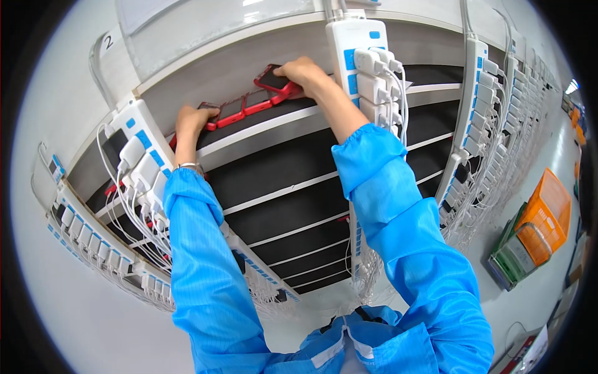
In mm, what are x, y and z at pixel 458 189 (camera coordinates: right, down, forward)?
(560, 7, 518)

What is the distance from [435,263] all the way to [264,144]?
1.721ft

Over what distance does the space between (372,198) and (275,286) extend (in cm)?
59.6

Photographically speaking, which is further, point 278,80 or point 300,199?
point 300,199

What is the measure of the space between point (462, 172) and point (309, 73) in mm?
588

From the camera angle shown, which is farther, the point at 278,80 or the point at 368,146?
the point at 278,80

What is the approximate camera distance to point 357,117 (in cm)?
24.3

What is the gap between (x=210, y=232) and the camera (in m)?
0.24

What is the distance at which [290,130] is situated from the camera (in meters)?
0.55

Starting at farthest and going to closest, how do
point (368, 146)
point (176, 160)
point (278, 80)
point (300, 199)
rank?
point (300, 199) > point (278, 80) > point (176, 160) > point (368, 146)

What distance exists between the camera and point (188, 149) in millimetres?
259

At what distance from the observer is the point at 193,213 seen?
0.23 metres

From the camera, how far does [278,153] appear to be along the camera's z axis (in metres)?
0.53

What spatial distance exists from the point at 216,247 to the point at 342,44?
346 mm

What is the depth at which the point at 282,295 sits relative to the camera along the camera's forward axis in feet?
2.35

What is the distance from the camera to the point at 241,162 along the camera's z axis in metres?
0.53

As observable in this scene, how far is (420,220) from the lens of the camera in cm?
19.4

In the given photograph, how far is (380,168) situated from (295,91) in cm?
22.1

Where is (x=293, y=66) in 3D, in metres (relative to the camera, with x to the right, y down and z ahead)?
(-0.017, -0.200, 0.269)

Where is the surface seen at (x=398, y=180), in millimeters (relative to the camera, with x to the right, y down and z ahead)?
(119, -9, 218)

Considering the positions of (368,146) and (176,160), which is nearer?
(368,146)

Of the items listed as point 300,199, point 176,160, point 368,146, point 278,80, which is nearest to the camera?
point 368,146

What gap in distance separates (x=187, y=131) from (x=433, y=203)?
1.282 feet
